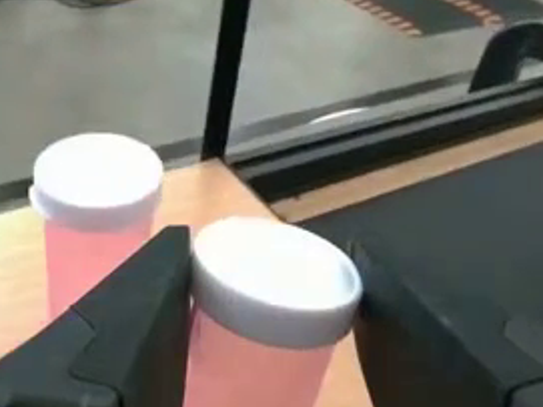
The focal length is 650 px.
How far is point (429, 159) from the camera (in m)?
0.351
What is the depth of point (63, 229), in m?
0.130
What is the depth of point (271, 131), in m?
1.951
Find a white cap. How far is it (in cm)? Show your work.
Pixel: (275, 277)
Edge pixels: (195, 259), (356, 308)
Span in pixels = √((356 - 195)² + (308 - 259)²) = 168 px
True span ≈ 2.4 cm
Depth = focal length × true span / span in pixels = 650 × 2.4 / 168 = 9.3 cm
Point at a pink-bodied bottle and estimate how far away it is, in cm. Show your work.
Pixel: (97, 169)
Edge pixels: (45, 229), (152, 212)
Span in pixels = √((152 - 45)² + (229 - 212)²) = 108 px
True span ≈ 2.2 cm
Depth = focal length × true span / span in pixels = 650 × 2.2 / 108 = 13.2 cm
